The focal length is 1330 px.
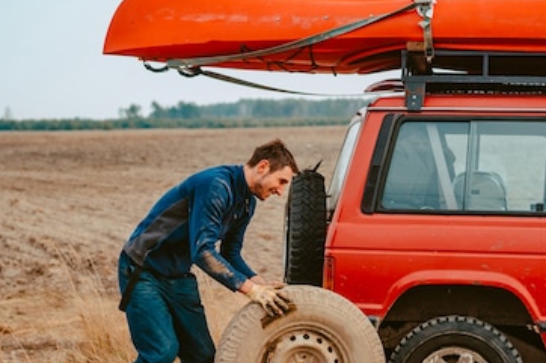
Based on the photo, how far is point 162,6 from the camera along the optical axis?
25.9 ft

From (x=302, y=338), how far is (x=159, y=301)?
2.78 feet

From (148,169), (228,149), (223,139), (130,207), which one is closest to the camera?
(130,207)

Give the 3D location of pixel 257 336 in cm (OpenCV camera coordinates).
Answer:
(-9, 84, 720)

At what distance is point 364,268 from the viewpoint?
24.1 ft

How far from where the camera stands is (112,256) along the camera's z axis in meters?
18.2

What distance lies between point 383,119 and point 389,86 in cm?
64

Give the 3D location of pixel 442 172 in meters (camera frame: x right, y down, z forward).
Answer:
(0.96, -0.05, 7.47)

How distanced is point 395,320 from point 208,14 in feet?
6.85

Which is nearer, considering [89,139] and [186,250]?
[186,250]

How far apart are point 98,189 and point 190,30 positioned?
23739mm

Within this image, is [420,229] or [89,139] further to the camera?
[89,139]

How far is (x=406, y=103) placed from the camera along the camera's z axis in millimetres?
7497

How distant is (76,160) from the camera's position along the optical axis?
42.5 m

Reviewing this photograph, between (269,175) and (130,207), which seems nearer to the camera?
(269,175)

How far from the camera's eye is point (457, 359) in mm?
7343

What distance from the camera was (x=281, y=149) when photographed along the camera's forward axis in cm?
735

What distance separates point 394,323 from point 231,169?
4.37 ft

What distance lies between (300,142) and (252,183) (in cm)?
4233

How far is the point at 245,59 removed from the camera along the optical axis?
7.97 m

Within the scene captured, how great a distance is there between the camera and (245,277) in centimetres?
720

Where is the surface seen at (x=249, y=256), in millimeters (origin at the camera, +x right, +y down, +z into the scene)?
(-316, 1020, 17957)

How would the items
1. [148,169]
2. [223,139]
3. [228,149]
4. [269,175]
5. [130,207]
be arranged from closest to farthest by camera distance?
[269,175] < [130,207] < [148,169] < [228,149] < [223,139]
